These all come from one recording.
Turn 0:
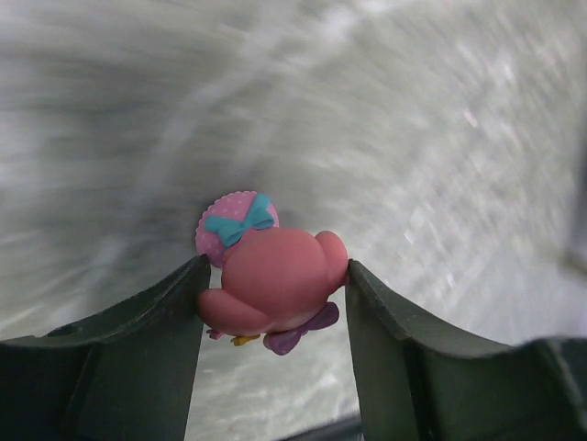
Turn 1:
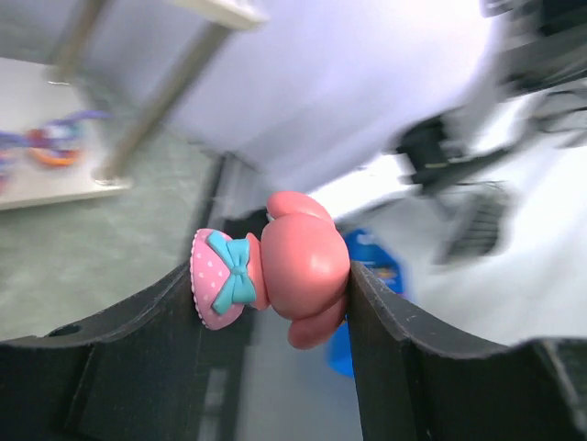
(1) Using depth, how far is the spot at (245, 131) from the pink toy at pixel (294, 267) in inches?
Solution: Approx. 26.7 inches
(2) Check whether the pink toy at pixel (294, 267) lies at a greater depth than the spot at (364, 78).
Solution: No
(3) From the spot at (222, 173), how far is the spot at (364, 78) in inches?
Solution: Approx. 13.2 inches
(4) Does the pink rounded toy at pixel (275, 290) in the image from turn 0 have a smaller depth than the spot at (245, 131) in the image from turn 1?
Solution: Yes
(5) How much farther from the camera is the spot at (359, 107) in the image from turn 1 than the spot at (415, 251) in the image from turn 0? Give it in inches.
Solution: 18.0 inches
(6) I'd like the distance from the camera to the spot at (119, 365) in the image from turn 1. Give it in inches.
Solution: Approx. 2.7 inches
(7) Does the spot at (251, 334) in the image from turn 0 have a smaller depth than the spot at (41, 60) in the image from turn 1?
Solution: Yes
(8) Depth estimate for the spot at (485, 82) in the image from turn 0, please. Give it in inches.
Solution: Approx. 8.7 inches
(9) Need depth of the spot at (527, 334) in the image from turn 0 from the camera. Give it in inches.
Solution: Approx. 20.1 inches
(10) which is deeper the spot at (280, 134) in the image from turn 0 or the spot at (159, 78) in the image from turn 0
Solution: The spot at (280, 134) in the image from turn 0
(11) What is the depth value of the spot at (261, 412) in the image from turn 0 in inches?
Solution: Approx. 9.4 inches
